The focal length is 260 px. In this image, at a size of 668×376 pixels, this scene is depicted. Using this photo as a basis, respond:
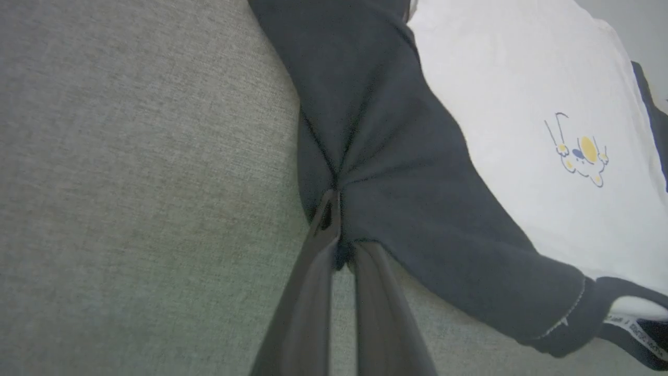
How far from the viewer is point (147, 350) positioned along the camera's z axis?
105 millimetres

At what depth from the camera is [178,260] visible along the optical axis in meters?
0.12

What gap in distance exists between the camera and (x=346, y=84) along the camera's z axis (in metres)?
0.16

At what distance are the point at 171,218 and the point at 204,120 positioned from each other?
5.0cm

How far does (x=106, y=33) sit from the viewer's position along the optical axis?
0.12m

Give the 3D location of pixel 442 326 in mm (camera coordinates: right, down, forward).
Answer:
(66, 89, 152)

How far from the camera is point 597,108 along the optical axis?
0.26 m

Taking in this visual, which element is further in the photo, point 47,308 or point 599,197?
point 599,197

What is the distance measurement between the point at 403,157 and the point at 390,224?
4.0 centimetres

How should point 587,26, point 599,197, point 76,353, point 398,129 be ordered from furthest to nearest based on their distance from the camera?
point 587,26, point 599,197, point 398,129, point 76,353

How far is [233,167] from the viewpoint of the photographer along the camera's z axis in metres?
0.13

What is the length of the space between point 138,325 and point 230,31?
5.90 inches

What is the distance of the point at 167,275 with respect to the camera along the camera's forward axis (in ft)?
0.37

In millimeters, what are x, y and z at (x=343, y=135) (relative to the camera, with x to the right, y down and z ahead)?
(6, -25, 147)

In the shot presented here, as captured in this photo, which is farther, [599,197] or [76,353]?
[599,197]

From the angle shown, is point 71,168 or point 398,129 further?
point 398,129

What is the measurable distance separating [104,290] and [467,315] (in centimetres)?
19.2

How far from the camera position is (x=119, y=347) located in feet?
0.33

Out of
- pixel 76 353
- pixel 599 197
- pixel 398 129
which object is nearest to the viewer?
pixel 76 353

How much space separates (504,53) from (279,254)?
0.24 m

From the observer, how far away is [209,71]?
133 millimetres

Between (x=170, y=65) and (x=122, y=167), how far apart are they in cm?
5.5

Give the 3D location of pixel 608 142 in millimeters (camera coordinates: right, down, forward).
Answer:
(293, -38, 258)
